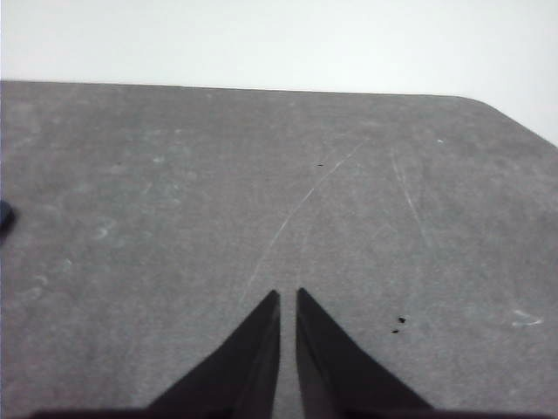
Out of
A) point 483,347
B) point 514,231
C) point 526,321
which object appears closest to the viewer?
point 483,347

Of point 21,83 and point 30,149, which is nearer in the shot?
point 30,149

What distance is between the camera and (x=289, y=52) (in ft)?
2.157

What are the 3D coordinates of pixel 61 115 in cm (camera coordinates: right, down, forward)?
(-29.6, -12.2, 52.1)

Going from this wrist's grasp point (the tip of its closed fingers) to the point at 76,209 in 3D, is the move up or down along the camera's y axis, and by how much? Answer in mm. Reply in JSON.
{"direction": "up", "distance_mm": 28}

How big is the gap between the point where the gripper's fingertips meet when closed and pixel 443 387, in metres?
0.167

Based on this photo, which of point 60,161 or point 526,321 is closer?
point 526,321

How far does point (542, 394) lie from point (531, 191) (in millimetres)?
289

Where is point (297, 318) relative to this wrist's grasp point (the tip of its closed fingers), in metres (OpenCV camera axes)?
(0.002, 0.001, -0.013)

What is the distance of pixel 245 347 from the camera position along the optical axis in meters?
0.087

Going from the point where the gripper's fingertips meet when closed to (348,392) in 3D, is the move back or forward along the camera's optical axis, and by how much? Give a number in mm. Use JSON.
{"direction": "back", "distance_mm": 53}

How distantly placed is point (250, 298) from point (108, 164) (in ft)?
0.806

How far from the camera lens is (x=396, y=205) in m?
0.406

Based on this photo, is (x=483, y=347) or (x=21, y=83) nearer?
(x=483, y=347)

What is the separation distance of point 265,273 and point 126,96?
1.435 feet

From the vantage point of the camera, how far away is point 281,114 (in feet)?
1.970

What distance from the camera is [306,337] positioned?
9.4 centimetres

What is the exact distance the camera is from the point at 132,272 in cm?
29.4

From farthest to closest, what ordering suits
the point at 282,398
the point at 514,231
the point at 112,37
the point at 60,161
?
the point at 112,37
the point at 60,161
the point at 514,231
the point at 282,398

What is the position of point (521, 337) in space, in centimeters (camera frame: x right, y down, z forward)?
(16.4, 9.0, 27.5)

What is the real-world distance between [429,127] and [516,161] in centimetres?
13.4

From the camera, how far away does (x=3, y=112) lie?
1.687 ft

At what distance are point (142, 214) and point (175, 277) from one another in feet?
0.297

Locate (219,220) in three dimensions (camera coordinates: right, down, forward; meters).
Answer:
(-0.061, 0.011, 0.358)

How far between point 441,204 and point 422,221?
0.149ft

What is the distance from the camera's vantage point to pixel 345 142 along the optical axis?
0.530 m

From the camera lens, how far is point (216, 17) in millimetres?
614
